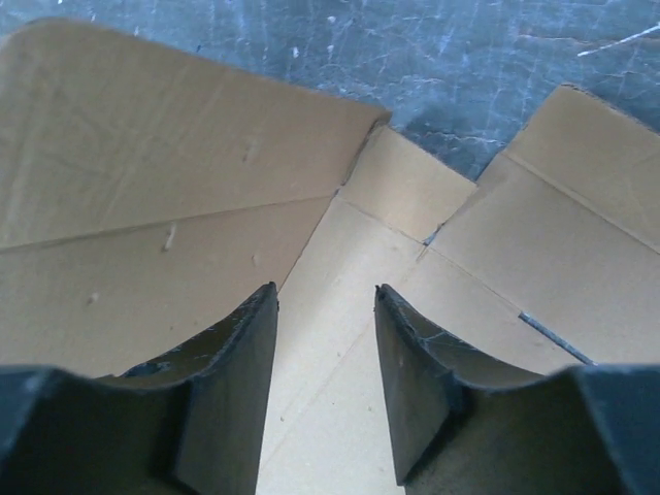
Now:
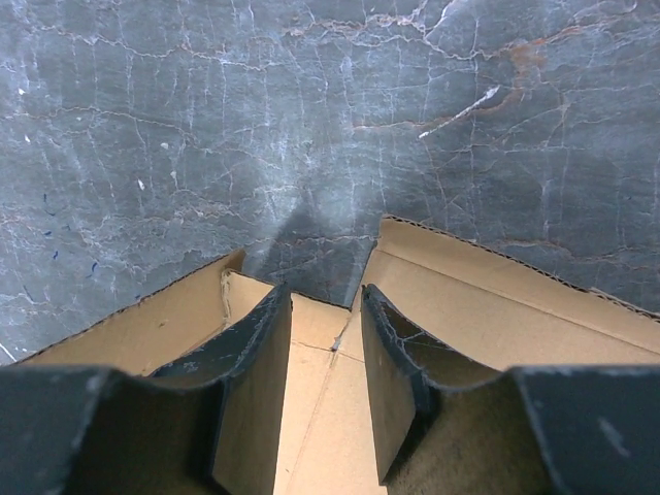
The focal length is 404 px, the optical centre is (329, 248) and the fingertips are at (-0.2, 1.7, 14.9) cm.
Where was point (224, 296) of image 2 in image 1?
[360, 154]
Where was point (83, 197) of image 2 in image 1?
[234, 54]
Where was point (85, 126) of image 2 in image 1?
out of view
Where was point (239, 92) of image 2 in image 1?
out of view
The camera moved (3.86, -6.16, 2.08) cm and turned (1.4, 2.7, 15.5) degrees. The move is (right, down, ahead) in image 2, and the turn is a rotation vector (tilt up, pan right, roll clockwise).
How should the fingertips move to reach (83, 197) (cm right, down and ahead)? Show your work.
Same point in image 1: (234, 54)
Lens distortion: small
With the camera's turn undone = (234, 54) rotated by (-1.4, -2.7, -15.5) degrees = (167, 98)
Disparity in y = 98 - 197 = -99 px
Pixels from centre = 98 - 248 = -150 px
Depth = (focal length · move down - pixels from centre · move ahead) / disparity = (404 · (-6.16) - (-150) · 2.08) / (-99) = (-2488.64 - (-312)) / (-99) = -2176.64 / (-99) = 22.0 cm
Right of the camera ≈ -13.6 cm
Down from the camera ≈ -2.8 cm
Offset = (right, down, depth) - fingertips = (-13.6, -2.8, 22.0) - (-0.2, 1.7, 14.9) = (-13.4, -4.5, 7.1) cm
Between the fingers? no
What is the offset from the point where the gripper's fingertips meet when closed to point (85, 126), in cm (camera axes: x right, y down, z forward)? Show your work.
Same point in image 1: out of view, so can't triangulate
Depth ≈ 20.3 cm
Right of the camera ≈ -12.5 cm
Down from the camera ≈ -6.2 cm
Offset = (right, down, depth) - fingertips = (-12.5, -6.2, 20.3) - (-0.2, 1.7, 14.9) = (-12.3, -7.9, 5.4) cm
Between the fingers? no
